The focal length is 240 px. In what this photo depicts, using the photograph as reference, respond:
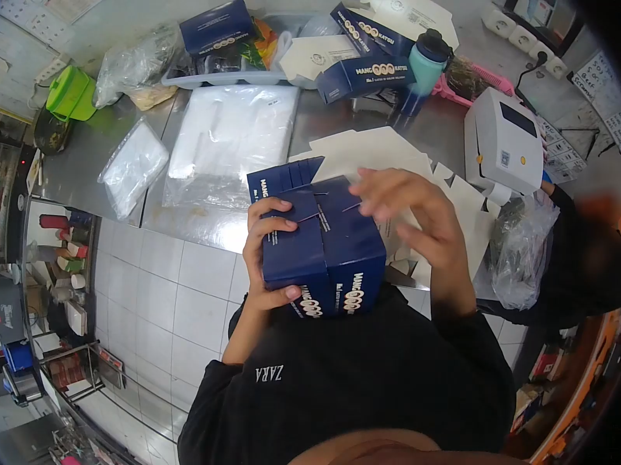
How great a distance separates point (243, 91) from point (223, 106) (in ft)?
0.22

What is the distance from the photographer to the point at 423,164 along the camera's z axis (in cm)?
50.1

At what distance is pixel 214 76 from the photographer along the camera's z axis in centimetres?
53.4

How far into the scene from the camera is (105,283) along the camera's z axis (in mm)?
1486

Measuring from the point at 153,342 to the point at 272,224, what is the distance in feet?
6.25

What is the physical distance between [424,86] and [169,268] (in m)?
1.73

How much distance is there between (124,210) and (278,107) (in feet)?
1.80

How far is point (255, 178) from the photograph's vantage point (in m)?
0.43

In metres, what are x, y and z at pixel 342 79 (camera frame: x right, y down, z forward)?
(0.060, -0.257, 0.339)

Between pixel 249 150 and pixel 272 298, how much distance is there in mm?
422

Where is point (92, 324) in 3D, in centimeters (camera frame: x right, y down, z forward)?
(-202.2, 89.6, 140.7)

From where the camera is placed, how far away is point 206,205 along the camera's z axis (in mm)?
558

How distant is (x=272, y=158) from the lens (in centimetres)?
53.6

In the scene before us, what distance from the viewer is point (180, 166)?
0.56 m

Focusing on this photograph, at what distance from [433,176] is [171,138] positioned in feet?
2.74

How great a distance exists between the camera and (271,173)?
16.74 inches

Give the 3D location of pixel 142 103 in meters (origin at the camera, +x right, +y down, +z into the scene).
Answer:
(-0.535, -0.431, 0.551)

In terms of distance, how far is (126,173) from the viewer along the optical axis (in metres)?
0.56
